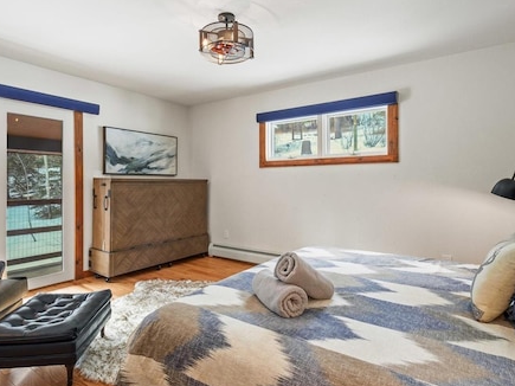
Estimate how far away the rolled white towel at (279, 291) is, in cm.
136.7
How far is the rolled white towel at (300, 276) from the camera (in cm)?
148.1
